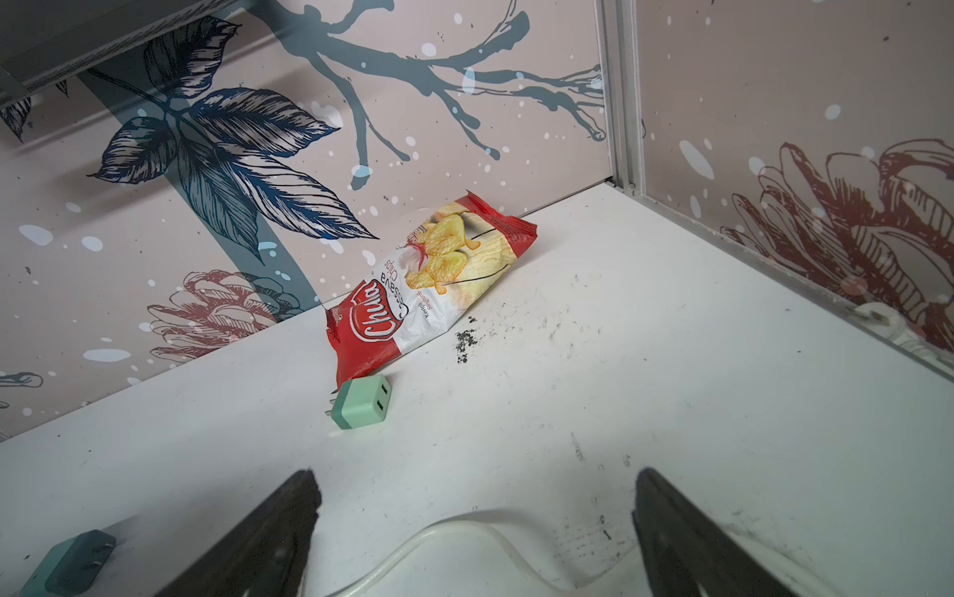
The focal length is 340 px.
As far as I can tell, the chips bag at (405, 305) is 40.6 cm from the camera.
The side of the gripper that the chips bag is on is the left.
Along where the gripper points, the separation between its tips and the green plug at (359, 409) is 17.3 cm.
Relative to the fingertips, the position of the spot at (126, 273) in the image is higher.
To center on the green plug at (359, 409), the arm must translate left.
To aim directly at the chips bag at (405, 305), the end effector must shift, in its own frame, down.
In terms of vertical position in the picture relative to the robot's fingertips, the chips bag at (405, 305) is further up.
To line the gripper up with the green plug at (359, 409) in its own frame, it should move 10.5 cm to the left and 14.4 cm down.
